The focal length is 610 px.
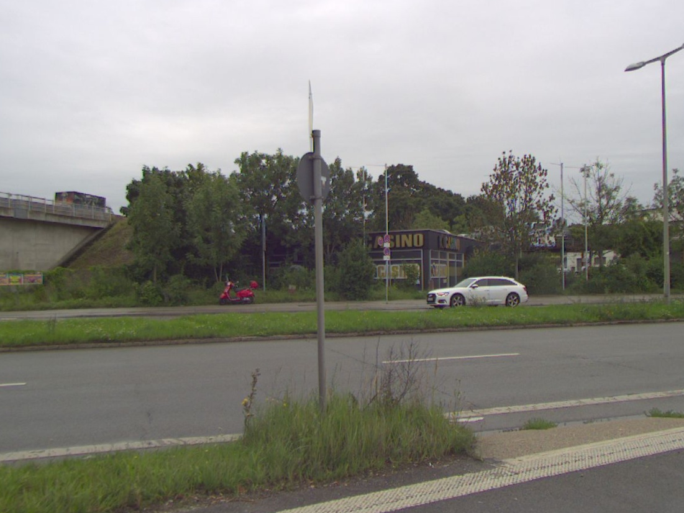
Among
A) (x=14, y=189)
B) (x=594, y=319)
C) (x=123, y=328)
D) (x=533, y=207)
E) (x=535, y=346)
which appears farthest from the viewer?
(x=14, y=189)

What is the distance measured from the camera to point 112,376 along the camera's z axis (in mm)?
8911

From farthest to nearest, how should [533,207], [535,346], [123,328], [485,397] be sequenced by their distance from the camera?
[533,207], [123,328], [535,346], [485,397]

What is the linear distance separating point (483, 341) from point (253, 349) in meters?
4.77

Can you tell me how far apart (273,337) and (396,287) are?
23487mm

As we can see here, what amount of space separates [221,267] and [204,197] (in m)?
9.53

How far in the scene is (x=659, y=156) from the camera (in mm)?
21031

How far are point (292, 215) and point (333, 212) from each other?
3942 millimetres

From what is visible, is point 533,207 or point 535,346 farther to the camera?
point 533,207

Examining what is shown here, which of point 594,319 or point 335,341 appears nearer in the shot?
point 335,341

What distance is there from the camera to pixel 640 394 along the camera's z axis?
8014 millimetres

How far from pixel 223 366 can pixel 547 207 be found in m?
33.4

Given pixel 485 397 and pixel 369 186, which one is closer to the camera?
pixel 485 397

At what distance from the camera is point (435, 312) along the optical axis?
16.5 meters

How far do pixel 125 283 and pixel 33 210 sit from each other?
70.1 feet

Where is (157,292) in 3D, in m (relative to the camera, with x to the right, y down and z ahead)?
(-9.51, 1.76, 31.01)

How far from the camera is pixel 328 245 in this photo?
41175mm

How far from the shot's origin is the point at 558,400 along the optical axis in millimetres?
7608

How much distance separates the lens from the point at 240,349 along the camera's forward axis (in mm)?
11648

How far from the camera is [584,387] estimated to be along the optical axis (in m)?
8.44

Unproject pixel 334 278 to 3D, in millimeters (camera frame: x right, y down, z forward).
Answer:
(-448, 1193, 34094)

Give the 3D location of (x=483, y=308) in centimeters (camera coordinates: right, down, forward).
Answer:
(394, 142, 1742)

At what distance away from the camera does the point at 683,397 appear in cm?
777
